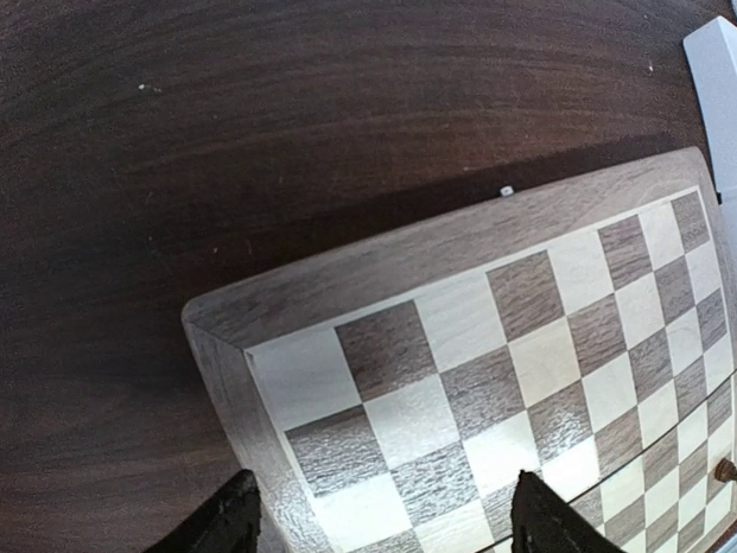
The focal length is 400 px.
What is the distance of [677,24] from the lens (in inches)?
8.39

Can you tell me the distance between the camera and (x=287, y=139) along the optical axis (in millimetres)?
166

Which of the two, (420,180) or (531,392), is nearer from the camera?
(531,392)

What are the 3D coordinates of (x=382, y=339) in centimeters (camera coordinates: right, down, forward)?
(0.5, 2.3, 14.2)

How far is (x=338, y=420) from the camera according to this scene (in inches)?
5.46

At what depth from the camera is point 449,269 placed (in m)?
0.147

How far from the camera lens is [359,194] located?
0.169m

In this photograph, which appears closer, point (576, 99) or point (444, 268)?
point (444, 268)

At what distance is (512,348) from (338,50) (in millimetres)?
156

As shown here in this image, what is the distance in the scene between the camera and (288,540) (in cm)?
13.2

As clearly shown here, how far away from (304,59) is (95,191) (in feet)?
0.375

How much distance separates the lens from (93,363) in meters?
0.149

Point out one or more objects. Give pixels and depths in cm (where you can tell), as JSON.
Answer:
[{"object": "board", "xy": [468, 383], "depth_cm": 14.6}, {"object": "table", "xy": [230, 110], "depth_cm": 16.2}, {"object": "small metal clasp", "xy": [507, 191]}]

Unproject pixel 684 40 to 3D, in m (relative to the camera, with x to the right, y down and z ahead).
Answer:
(0.246, -0.189, 0.208)

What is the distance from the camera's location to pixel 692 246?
0.169 metres

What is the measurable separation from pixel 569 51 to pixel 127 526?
0.352 meters

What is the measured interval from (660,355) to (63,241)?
0.295m

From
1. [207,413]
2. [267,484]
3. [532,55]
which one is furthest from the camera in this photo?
[532,55]
